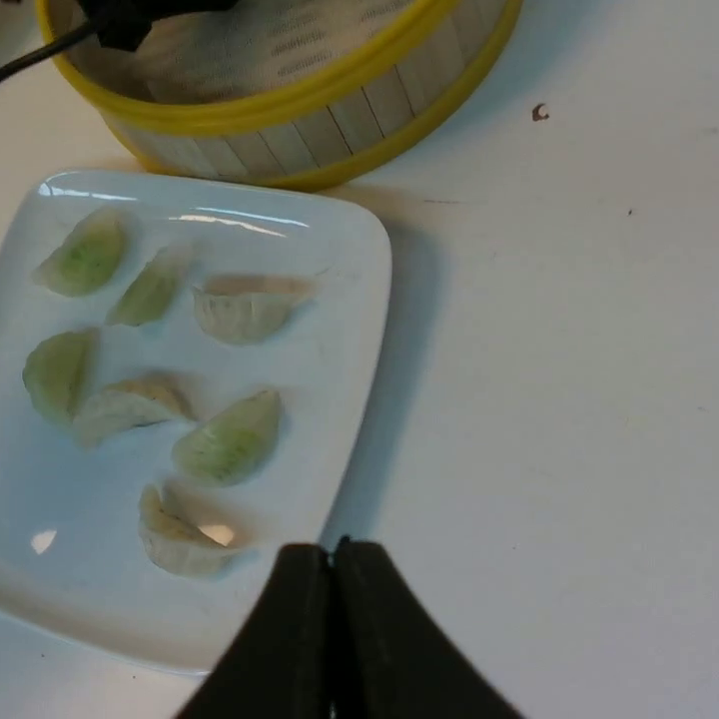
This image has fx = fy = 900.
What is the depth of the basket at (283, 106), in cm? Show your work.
Real size ~ 19.6 cm
Opposite edges: (82, 95), (468, 95)
Apparent size = 468 - 82 = 386 px
Depth = focal length * real size / apparent size = 900 * 19.6 / 386 = 45.7 cm
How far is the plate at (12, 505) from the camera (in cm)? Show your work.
Real size ~ 24.0 cm
Opposite edges: (49, 630), (255, 187)
Apparent size = sqrt((255 - 49)**2 + (630 - 187)**2) = 489 px
Depth = focal length * real size / apparent size = 900 * 24.0 / 489 = 44.2 cm
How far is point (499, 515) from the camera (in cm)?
37.9
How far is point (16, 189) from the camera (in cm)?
55.2
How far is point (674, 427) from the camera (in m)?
0.37
